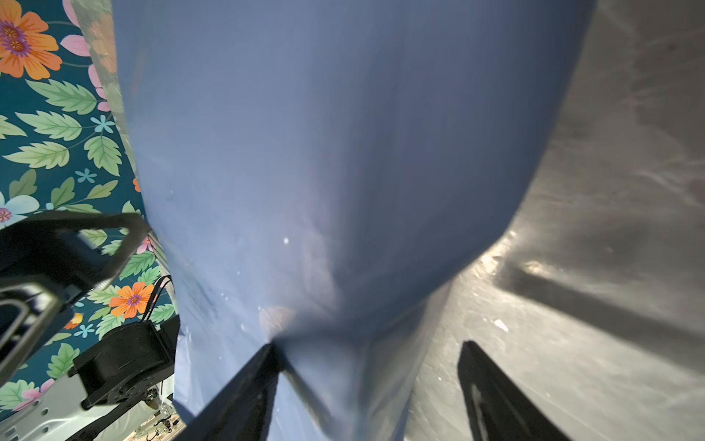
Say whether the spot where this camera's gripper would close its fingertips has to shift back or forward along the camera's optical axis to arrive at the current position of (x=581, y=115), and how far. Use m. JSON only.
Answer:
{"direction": "back", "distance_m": 0.018}

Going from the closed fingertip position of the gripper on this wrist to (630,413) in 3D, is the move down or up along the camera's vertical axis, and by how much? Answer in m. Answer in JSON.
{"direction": "down", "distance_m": 0.023}

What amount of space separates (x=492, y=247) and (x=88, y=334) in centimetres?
87.1

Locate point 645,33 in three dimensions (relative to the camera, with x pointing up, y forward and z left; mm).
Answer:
(44, 64, -72)

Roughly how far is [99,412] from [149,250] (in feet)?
1.34

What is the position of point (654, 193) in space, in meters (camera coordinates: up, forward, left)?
(0.005, 0.072, -0.084)

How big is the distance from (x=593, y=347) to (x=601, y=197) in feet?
0.19

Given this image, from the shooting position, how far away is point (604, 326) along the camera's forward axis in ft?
0.30

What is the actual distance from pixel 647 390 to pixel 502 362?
49mm

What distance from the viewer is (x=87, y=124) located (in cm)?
48.2

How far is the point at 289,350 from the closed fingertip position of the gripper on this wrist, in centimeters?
3.0

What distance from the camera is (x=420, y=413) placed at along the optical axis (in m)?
0.17

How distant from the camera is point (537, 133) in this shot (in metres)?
0.08

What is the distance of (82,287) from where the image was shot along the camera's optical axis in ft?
0.63

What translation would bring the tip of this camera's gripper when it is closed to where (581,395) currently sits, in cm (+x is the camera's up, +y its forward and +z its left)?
(-2.2, 0.9, -9.0)

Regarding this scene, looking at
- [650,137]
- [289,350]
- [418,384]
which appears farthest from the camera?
[418,384]

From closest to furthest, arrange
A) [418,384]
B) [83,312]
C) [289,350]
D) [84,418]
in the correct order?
[289,350], [418,384], [84,418], [83,312]

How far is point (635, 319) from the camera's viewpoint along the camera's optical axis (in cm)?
8.5

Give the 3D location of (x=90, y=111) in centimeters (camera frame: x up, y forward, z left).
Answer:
(18.6, 48.1, 54.5)

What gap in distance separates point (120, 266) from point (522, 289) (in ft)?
0.86

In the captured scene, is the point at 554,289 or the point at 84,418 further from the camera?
the point at 84,418

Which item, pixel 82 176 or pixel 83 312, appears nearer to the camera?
pixel 82 176

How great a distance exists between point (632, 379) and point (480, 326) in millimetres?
53

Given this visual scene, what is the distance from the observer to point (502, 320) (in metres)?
0.11

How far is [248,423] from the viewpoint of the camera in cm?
7.0

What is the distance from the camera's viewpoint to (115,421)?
1.045 feet
